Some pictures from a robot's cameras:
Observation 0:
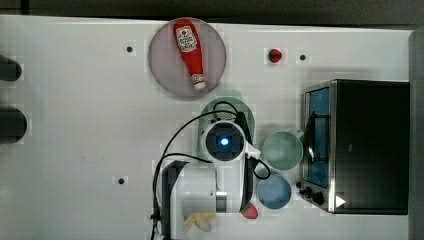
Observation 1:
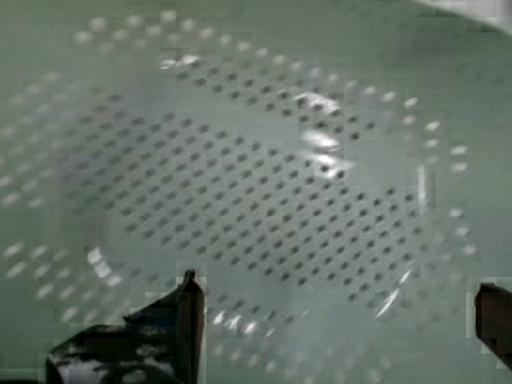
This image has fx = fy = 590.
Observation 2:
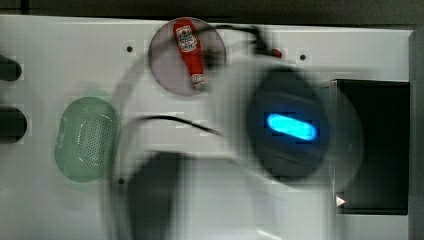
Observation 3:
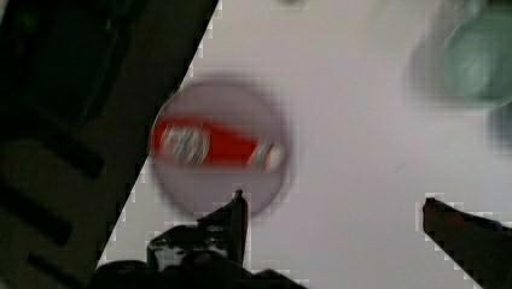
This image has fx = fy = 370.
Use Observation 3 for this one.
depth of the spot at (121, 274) 94 millimetres
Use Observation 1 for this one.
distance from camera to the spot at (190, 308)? 138 millimetres
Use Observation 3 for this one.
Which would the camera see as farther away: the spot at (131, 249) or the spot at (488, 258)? the spot at (131, 249)
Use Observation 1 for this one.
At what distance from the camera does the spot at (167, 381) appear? 101 millimetres
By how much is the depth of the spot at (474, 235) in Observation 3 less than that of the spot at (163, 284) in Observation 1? 133 millimetres
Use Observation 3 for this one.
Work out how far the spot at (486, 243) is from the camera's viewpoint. 127 millimetres
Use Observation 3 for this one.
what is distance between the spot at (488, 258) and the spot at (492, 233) 9 millimetres
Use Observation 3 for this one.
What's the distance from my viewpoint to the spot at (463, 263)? 140 millimetres
